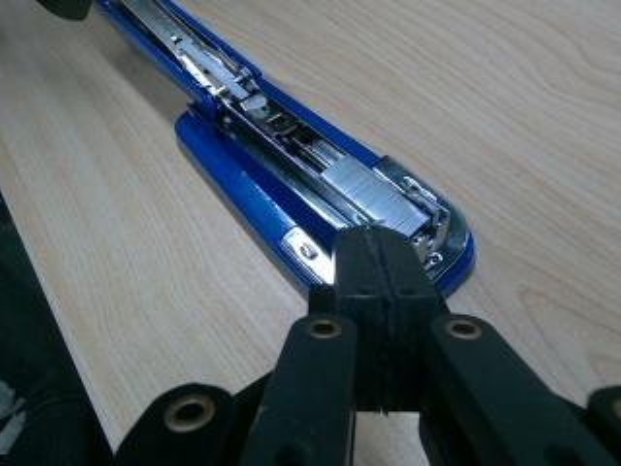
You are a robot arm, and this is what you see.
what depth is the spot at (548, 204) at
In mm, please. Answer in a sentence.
The distance from the camera to the spot at (548, 204) is 156 millimetres.
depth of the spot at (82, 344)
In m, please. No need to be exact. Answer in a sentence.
The spot at (82, 344) sits 0.15 metres from the camera.
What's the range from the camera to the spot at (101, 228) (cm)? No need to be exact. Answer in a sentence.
The z-distance from the camera to the spot at (101, 228) is 18 centimetres.
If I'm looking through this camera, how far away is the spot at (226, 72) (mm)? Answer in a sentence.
The estimated depth of the spot at (226, 72) from the camera is 168 millimetres.
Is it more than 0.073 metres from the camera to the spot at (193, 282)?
yes
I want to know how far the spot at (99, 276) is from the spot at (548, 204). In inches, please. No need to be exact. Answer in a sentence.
distance from the spot at (99, 276) to the spot at (548, 204) is roughly 7 inches
